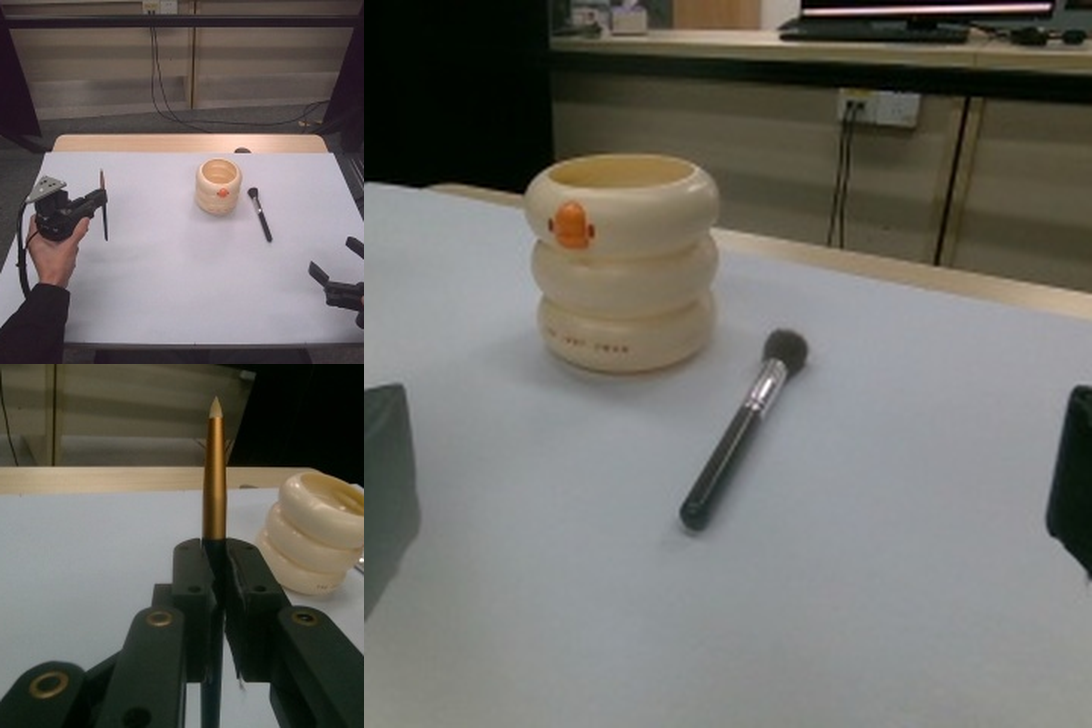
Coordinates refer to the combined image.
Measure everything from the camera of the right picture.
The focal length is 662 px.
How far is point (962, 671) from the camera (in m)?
0.201
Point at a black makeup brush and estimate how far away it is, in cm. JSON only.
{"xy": [744, 425], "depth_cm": 29.9}
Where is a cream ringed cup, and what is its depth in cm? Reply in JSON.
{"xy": [620, 265], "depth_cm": 32.4}
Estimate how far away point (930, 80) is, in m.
1.067
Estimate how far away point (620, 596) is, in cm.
22.8
